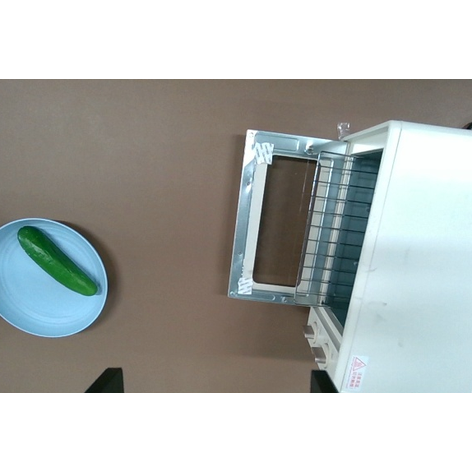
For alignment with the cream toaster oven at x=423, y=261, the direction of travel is right.
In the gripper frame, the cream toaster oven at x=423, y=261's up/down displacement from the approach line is 23 millimetres up.
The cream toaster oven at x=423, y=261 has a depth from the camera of 384 millimetres.
